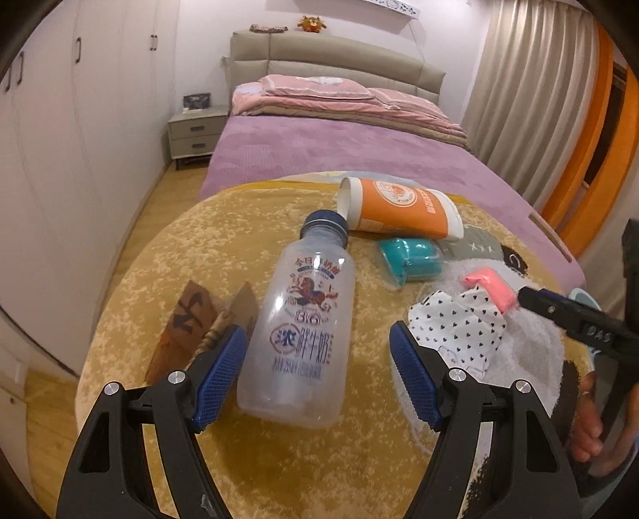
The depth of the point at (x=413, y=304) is 19.7 centimeters.
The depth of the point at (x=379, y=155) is 95.2 centimeters.
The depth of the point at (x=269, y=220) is 23.7 centimeters.
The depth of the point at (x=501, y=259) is 26.0 centimeters.
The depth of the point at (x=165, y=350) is 11.6 centimeters.
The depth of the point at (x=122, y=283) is 16.7 centimeters.
